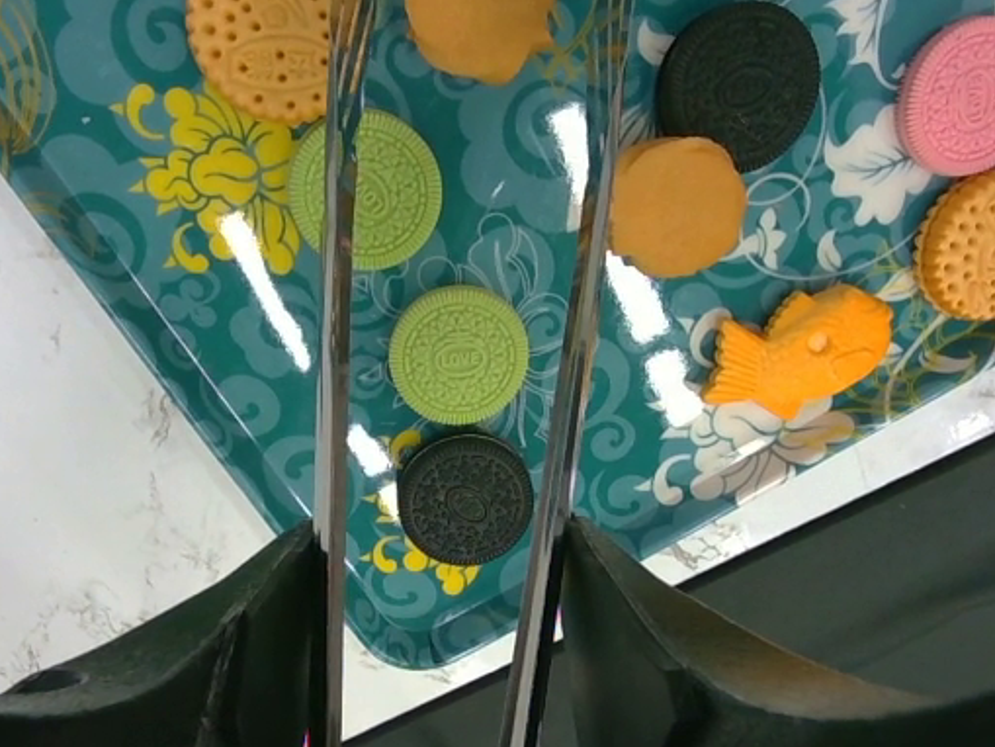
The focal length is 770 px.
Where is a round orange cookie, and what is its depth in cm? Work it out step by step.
Position in the image: (990, 237)
Opposite edges: (988, 173), (988, 317)
Span in the image = 317 - 173 = 144 px
Physical span: about 4.6 cm
Depth = focal length * physical span / span in the image = 770 * 4.6 / 144 = 24.6 cm
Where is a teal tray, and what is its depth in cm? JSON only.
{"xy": [65, 67], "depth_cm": 21.0}
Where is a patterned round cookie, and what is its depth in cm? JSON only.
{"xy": [464, 491], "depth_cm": 25.2}
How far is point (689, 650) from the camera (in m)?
0.084
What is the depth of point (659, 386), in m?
0.259
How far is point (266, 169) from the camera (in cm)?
22.3
